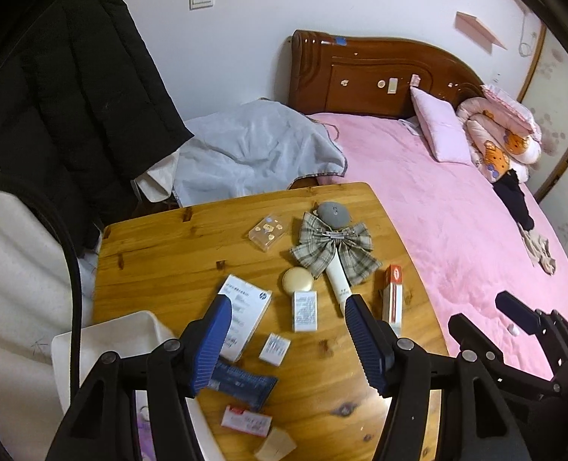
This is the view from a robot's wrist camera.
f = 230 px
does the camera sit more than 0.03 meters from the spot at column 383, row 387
yes
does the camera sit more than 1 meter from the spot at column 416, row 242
no
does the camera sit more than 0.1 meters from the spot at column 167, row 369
no
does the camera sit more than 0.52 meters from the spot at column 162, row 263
no
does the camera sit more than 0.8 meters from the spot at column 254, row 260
no
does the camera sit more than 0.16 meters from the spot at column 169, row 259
yes
